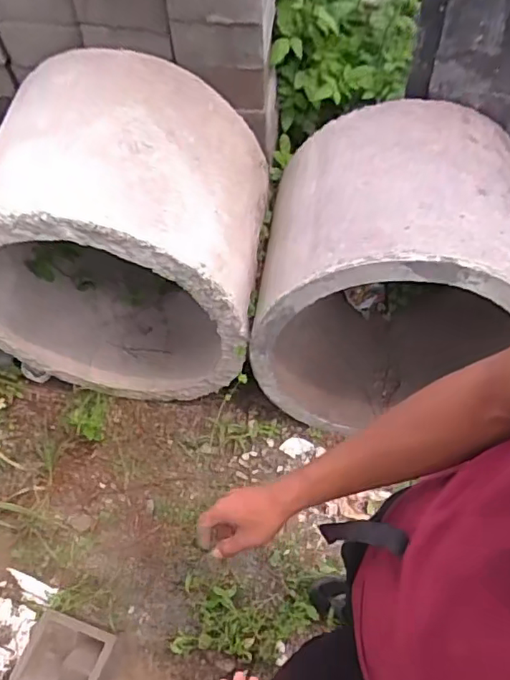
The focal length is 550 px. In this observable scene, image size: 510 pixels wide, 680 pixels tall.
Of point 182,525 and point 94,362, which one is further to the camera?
point 94,362

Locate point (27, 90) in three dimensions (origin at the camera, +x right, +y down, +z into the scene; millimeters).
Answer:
(-485, -512, 1317)

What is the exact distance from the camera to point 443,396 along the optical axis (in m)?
0.481

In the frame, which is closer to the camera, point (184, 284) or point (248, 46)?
point (184, 284)

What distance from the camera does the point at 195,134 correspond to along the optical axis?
1.281 meters

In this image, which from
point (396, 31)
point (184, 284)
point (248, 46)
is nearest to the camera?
point (184, 284)

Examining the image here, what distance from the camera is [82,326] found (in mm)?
1628

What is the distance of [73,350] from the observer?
160.1 centimetres

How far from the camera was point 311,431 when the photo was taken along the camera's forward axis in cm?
157.9

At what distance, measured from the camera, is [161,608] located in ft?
4.311

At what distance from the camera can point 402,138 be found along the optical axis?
1262 millimetres

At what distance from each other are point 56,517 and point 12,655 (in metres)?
0.362

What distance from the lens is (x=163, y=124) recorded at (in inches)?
48.59

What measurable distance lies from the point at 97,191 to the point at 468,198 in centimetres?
72.8

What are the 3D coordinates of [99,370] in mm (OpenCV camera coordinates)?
(-451, 102, 1616)

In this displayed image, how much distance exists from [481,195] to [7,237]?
94.9 cm

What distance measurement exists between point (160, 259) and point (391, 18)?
36.57 inches

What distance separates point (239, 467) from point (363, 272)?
703 millimetres

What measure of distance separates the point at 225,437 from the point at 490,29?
1101 millimetres

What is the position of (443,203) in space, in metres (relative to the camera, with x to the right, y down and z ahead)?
(0.376, -0.258, 1.163)

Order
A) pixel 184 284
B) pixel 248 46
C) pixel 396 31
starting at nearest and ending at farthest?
pixel 184 284, pixel 248 46, pixel 396 31

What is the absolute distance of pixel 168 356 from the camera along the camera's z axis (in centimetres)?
169.5
